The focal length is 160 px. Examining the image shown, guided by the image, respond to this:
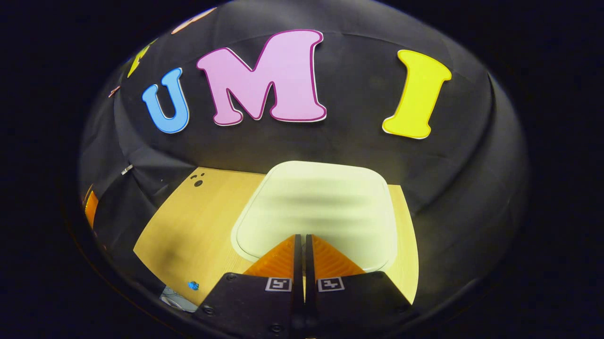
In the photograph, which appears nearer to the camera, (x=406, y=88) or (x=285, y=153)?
(x=406, y=88)

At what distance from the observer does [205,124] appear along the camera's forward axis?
0.419 m

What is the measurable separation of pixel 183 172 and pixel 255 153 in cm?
60.7

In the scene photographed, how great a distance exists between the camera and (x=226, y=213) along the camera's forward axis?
51.2cm

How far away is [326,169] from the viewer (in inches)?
10.40

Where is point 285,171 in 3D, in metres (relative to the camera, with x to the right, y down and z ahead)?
(-0.030, -0.008, 0.266)

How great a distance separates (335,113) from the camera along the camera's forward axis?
34.3cm

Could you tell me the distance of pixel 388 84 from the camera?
0.792 ft

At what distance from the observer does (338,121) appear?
36.1 cm

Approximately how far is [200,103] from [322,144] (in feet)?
1.410

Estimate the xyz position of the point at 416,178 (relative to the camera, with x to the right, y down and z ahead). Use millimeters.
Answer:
(438, 11, 461)

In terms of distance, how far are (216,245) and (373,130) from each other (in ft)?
2.070

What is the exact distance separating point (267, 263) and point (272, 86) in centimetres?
38.4

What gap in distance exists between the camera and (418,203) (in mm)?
551

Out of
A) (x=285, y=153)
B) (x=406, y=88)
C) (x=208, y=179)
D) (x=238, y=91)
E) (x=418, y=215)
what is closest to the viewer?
(x=406, y=88)

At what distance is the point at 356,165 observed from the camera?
489mm

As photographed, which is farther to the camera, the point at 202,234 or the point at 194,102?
the point at 202,234

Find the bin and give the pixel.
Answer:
(315, 202)
